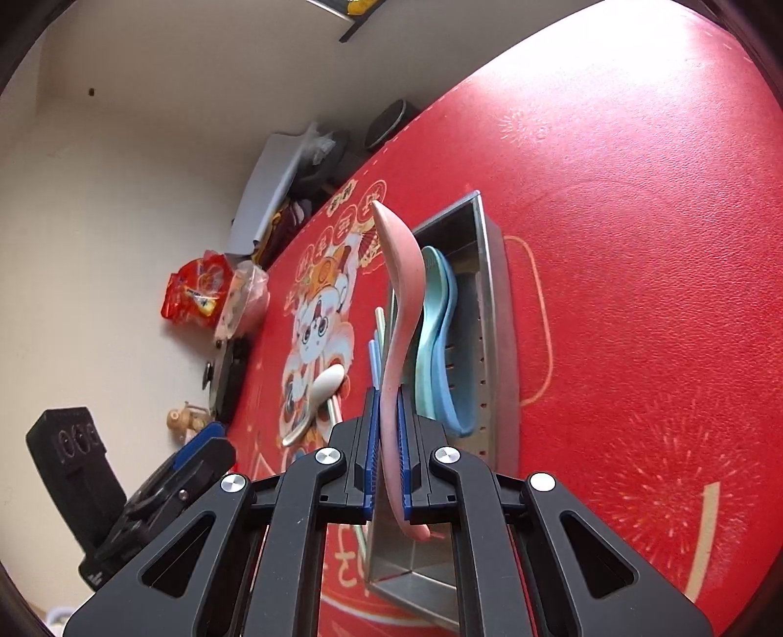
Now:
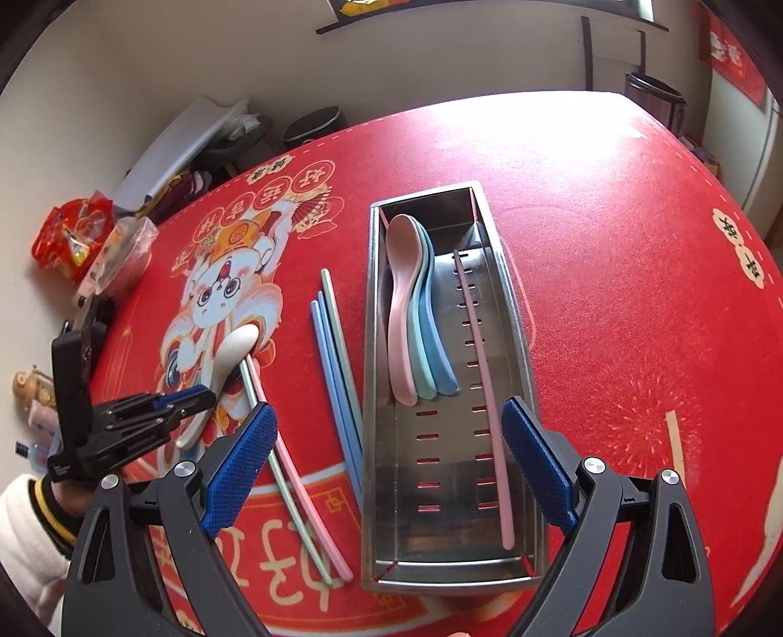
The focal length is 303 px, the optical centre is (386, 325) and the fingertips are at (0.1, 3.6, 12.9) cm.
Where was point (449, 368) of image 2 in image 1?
[452, 412]
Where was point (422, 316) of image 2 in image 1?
[433, 360]
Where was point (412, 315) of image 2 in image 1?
[422, 360]
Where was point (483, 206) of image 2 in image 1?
[484, 222]
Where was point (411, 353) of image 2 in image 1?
[418, 400]
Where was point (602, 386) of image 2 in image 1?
[623, 442]
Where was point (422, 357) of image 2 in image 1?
[427, 404]
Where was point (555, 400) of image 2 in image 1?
[560, 454]
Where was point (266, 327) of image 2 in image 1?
[344, 363]
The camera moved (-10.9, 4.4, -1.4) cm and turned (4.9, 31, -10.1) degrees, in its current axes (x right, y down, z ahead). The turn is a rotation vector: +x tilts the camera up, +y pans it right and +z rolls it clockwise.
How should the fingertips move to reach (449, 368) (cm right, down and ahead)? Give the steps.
Same point in image 1: (452, 412)
Lens distortion: small
Without the rotation = (452, 412) rotated by (-4.9, -31, 10.1) degrees = (263, 442)
Shift in x = 263 − 449 = -186 px
Pixels from centre = 263 − 386 = -123 px
Depth = (focal length × move right − pixels from centre × move ahead) / shift = (303 × (-10.9) − (-123) × (-1.4)) / (-186) = (-3302.7 − 172.2) / (-186) = -3474.9 / (-186) = 18.7 cm
Right of the camera = (x − centre x) × depth / focal length = (449 − 386) × 18.7 / 303 = 3.9 cm
Down from the camera = (y − centre y) × depth / focal length = (368 − 325) × 18.7 / 303 = 2.7 cm
From the fingertips = (right, down, depth) − fingertips = (3.9, 2.7, 18.7) − (0.1, 3.6, 12.9) = (3.8, -0.9, 5.8) cm
Between the fingers? no
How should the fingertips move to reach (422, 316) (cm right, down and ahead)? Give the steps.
Same point in image 1: (433, 360)
Lens distortion: small
Without the rotation = (433, 360) rotated by (-4.9, -31, 10.1) degrees = (252, 384)
Shift in x = 252 − 422 = -170 px
Pixels from centre = 252 − 386 = -134 px
Depth = (focal length × move right − pixels from centre × move ahead) / shift = (303 × (-10.9) − (-134) × (-1.4)) / (-170) = (-3302.7 − 187.6) / (-170) = -3490.3 / (-170) = 20.5 cm
Right of the camera = (x − centre x) × depth / focal length = (422 − 386) × 20.5 / 303 = 2.4 cm
Down from the camera = (y − centre y) × depth / focal length = (316 − 325) × 20.5 / 303 = -0.6 cm
From the fingertips = (right, down, depth) − fingertips = (2.4, -0.6, 20.5) − (0.1, 3.6, 12.9) = (2.3, -4.2, 7.6) cm
Between the fingers? no
